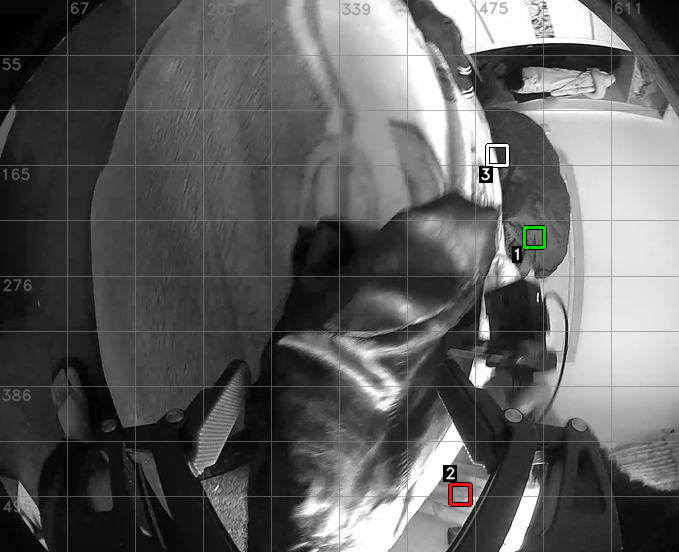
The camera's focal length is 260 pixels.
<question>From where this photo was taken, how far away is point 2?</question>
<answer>43.4 in.</answer>
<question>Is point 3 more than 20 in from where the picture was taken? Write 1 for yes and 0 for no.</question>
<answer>1</answer>
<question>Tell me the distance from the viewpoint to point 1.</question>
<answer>40.4 in.</answer>
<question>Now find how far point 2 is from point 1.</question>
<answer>60.0 in.</answer>
